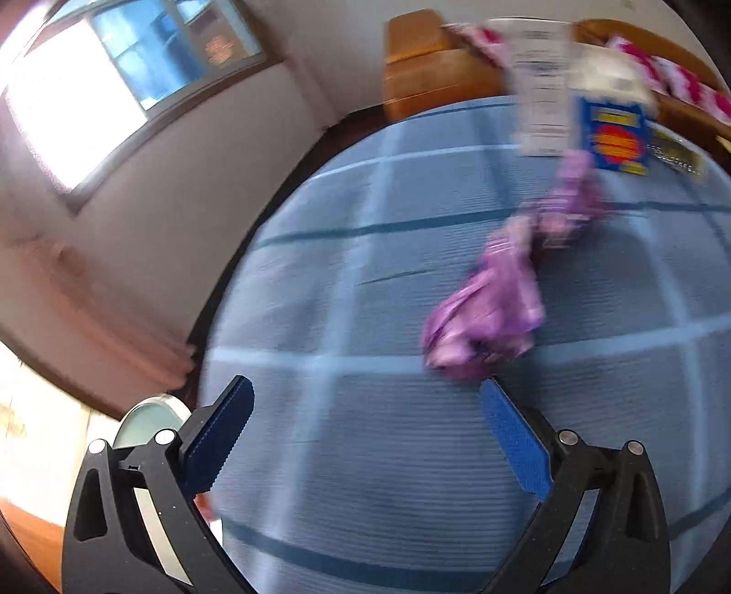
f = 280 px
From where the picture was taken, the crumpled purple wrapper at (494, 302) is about 10 centimeters away.
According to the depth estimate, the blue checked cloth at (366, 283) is 17 centimeters from the camera.
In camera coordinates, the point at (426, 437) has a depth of 11 centimeters.
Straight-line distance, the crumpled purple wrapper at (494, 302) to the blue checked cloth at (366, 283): 8 centimeters.
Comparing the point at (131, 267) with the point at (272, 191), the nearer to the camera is the point at (131, 267).
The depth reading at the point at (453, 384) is 12 centimeters.
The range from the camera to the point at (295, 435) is 12 centimeters.
